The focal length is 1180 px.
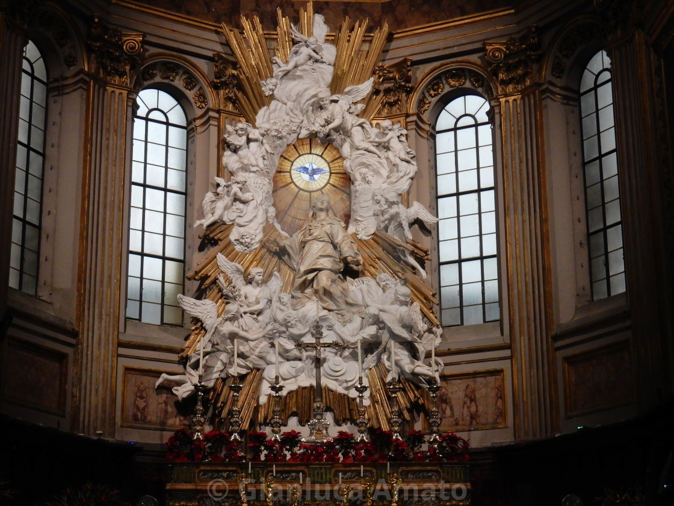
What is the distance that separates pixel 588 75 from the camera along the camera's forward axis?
63.1 ft

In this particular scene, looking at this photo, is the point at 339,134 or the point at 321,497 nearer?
the point at 321,497

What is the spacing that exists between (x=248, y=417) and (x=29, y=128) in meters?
5.58

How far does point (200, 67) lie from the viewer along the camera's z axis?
2019 cm

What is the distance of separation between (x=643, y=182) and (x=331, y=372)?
5.36 m

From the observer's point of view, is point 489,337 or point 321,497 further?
point 489,337

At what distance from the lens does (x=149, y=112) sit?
1997 cm

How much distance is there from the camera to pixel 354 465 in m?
15.2

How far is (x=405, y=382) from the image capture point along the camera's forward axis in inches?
710

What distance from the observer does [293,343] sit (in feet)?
58.6

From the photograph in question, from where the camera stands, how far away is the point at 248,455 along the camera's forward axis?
17.4 metres

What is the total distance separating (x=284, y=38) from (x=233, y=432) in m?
7.18

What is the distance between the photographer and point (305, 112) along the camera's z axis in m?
19.5

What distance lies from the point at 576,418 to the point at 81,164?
28.0 ft

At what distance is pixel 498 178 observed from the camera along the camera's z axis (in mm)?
19438

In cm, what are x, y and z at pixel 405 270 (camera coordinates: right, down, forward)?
(111, 28, 1889)

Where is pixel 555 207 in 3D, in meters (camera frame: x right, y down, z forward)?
(3.48, -0.72, 18.69)

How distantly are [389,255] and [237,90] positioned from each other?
4.00m

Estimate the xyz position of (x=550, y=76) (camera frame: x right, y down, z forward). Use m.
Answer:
(3.51, -2.89, 19.27)

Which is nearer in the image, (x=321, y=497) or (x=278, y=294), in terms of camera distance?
(x=321, y=497)

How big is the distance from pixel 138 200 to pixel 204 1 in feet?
12.2
